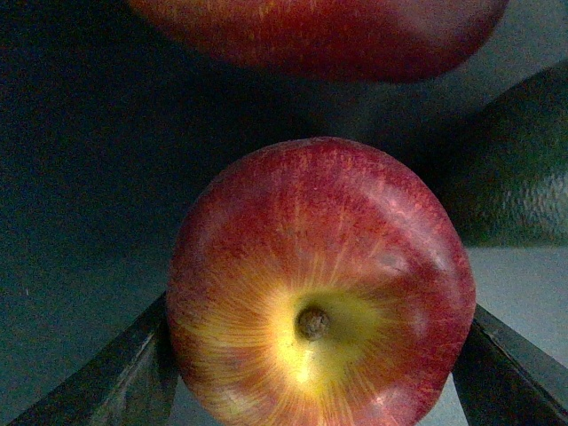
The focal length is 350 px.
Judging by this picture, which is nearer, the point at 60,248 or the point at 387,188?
the point at 387,188

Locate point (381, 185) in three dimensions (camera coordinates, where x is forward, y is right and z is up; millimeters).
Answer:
(69, 19, 6)

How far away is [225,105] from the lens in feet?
0.455

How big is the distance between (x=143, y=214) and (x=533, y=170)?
126 millimetres

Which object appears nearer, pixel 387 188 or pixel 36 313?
pixel 387 188

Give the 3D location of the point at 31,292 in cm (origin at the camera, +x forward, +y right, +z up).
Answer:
(13.9, -10.0, -3.0)

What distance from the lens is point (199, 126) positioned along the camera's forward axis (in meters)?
0.139

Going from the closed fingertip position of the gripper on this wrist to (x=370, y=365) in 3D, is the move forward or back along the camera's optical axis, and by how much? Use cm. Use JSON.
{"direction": "back", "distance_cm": 2.8}

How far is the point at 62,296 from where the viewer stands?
139mm

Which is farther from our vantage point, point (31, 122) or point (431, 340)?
point (31, 122)

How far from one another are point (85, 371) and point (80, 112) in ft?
0.364

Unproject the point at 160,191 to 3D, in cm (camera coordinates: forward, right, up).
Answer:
(13.9, -4.9, 1.0)

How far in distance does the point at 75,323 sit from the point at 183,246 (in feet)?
0.320

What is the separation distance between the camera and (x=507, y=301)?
0.146m

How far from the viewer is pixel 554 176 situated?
7.5 centimetres

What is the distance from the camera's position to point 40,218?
139mm

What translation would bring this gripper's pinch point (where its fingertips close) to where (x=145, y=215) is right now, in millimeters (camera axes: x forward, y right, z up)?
(38, -62, 23)

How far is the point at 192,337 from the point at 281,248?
0.087 ft

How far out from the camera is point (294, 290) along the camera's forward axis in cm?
6.9

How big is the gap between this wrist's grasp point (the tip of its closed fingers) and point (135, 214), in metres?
0.080

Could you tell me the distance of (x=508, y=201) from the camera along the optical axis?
0.081 metres

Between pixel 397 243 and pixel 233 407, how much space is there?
47 millimetres

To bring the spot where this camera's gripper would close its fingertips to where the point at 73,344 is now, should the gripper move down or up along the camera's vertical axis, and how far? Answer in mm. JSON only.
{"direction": "down", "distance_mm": 28}

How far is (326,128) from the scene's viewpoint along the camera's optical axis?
0.462 ft

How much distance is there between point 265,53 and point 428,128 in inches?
3.40
